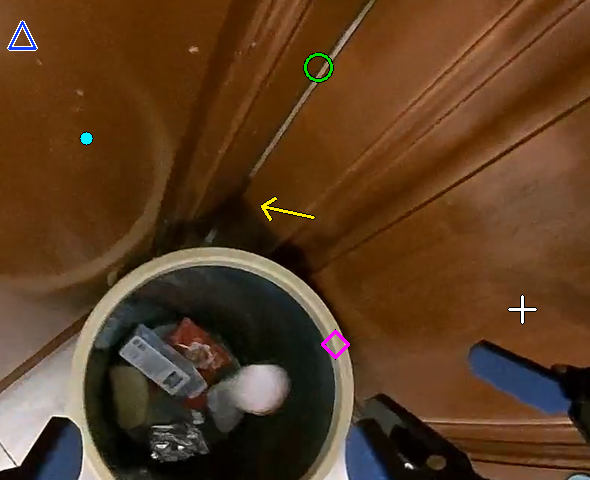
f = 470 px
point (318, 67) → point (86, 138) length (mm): 137
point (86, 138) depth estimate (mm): 148
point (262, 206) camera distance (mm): 379
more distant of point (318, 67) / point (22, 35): point (318, 67)
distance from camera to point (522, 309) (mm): 242
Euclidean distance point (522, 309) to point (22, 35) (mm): 259
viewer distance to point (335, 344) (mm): 363
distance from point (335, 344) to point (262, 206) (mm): 125
